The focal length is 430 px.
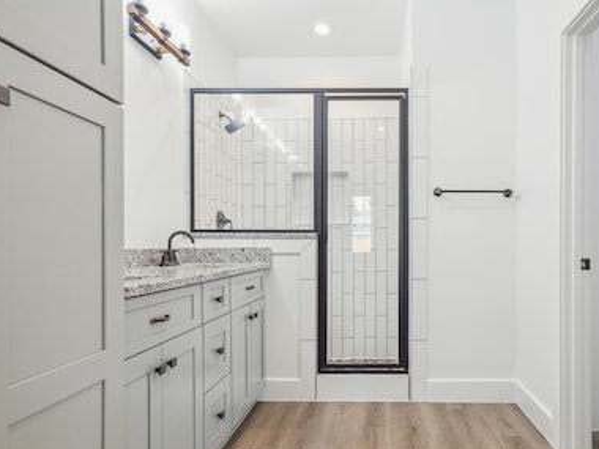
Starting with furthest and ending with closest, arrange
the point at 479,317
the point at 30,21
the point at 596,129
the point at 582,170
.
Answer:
the point at 479,317 → the point at 596,129 → the point at 582,170 → the point at 30,21

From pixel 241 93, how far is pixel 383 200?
1.21 m

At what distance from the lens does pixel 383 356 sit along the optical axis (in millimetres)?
2822

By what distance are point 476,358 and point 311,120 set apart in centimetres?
193

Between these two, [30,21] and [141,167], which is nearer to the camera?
[30,21]

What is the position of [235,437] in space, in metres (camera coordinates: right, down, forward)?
(-0.31, 1.09, 2.25)

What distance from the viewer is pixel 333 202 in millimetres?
2964

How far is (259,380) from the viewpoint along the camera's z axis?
2.62 metres

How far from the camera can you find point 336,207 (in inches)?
117

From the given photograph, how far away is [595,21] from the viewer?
69.1 inches

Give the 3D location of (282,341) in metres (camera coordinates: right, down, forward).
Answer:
(-0.09, 0.75, 2.79)

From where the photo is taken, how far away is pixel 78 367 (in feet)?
3.08

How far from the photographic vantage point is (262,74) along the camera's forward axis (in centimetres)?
426

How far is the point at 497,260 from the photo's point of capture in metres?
2.53

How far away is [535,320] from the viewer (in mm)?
2195

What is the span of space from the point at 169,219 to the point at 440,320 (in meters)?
1.77

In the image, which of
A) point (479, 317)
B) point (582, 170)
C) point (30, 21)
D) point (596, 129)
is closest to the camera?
point (30, 21)

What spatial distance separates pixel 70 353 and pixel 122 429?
0.29 meters

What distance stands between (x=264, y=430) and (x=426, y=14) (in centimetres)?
266

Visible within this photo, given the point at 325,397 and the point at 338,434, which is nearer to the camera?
the point at 338,434

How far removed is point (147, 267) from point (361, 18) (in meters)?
2.38

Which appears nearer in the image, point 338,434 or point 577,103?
point 577,103

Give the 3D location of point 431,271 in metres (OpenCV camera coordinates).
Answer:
(0.84, 0.30, 2.61)
